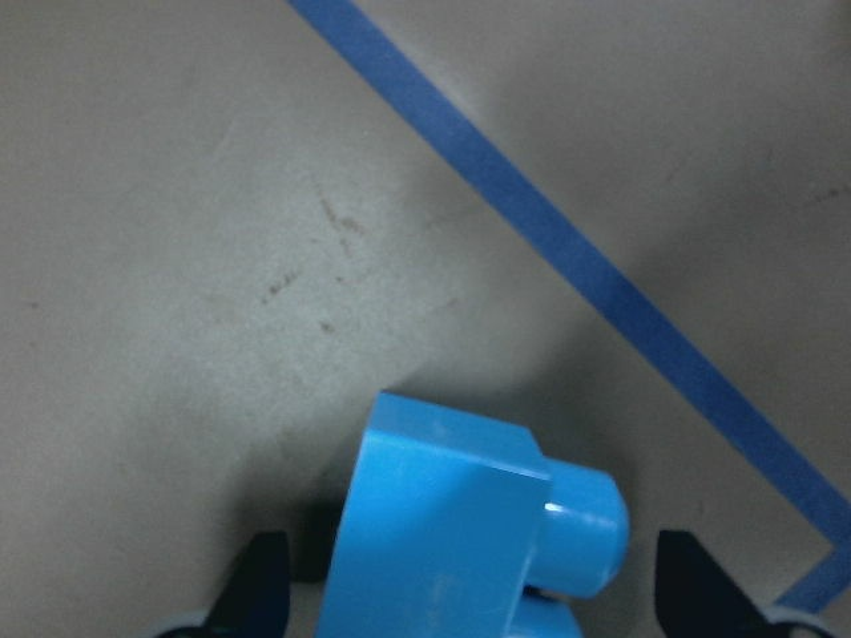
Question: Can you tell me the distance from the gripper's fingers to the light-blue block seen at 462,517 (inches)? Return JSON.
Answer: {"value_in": 1.8}

